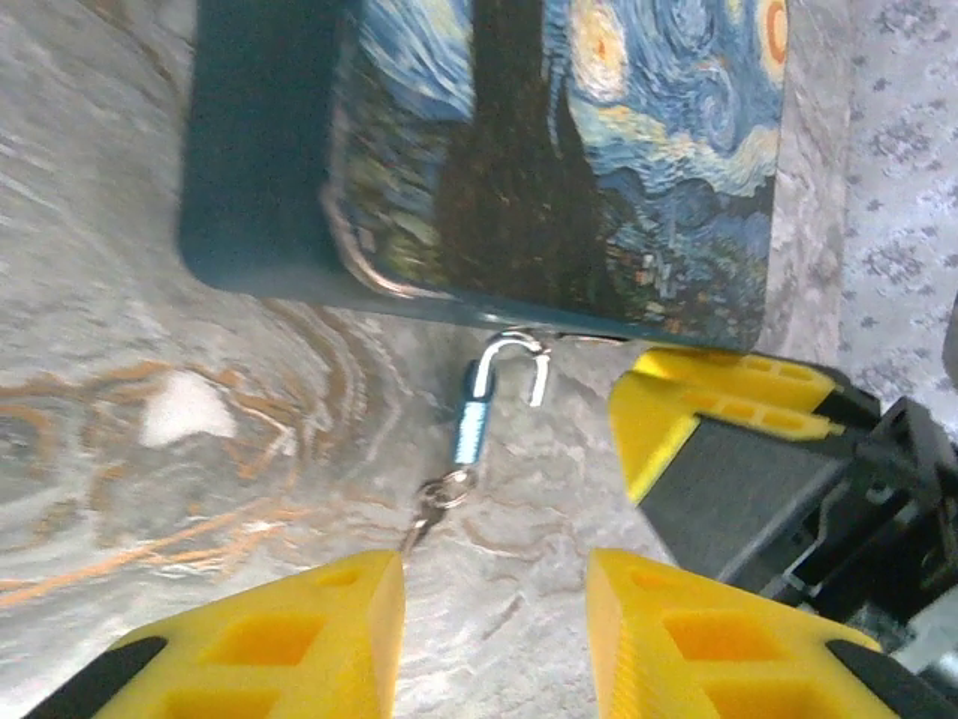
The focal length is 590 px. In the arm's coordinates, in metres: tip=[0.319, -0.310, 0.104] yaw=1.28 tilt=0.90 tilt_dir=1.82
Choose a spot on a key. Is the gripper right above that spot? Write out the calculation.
Key: pixel (436, 517)
Where the gripper would land: (248, 486)
Offset right in the picture ~ 0.066 m
Offset up in the picture ~ -0.022 m
Picture right, in the arm's axes = (cos(yaw), sin(yaw)) = (cos(1.28), sin(1.28)) = (0.287, 0.958)
Picture up, in the arm's axes = (-sin(yaw), cos(yaw)) = (-0.958, 0.287)
Move = offset right * picture right + offset up * picture up = 0.066 * (0.287, 0.958) + (-0.022) * (-0.958, 0.287) = (0.040, 0.057) m
Goal = tip + move = (0.319, -0.310) + (0.040, 0.057) = (0.359, -0.253) m
Length of the move = sqrt(0.040**2 + 0.057**2) = 0.070 m
Lined up (within 0.02 m)? 0.070 >= 0.02, so no
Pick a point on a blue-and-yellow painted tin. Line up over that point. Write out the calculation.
Blue-and-yellow painted tin: pixel (554, 167)
Where the gripper would land: (248, 486)
Offset right in the picture ~ 0.029 m
Offset up in the picture ~ 0.073 m
Picture right, in the arm's axes = (cos(yaw), sin(yaw)) = (cos(1.28), sin(1.28)) = (0.287, 0.958)
Picture up, in the arm's axes = (-sin(yaw), cos(yaw)) = (-0.958, 0.287)
Move = offset right * picture right + offset up * picture up = 0.029 * (0.287, 0.958) + 0.073 * (-0.958, 0.287) = (-0.062, 0.049) m
Goal = tip + move = (0.319, -0.310) + (-0.062, 0.049) = (0.257, -0.261) m
Length of the move = sqrt((-0.062)**2 + 0.049**2) = 0.079 m
Lined up before moving (within 0.02 m)? 0.079 >= 0.02, so no
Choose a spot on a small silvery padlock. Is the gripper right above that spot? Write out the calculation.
Small silvery padlock: pixel (472, 427)
Where the gripper would land: (248, 486)
Offset right in the picture ~ 0.079 m
Offset up in the picture ~ 0.008 m
Picture right, in the arm's axes = (cos(yaw), sin(yaw)) = (cos(1.28), sin(1.28)) = (0.287, 0.958)
Picture up, in the arm's axes = (-sin(yaw), cos(yaw)) = (-0.958, 0.287)
Move = offset right * picture right + offset up * picture up = 0.079 * (0.287, 0.958) + 0.008 * (-0.958, 0.287) = (0.015, 0.078) m
Goal = tip + move = (0.319, -0.310) + (0.015, 0.078) = (0.334, -0.232) m
Length of the move = sqrt(0.015**2 + 0.078**2) = 0.079 m
Lined up (within 0.02 m)? 0.079 >= 0.02, so no
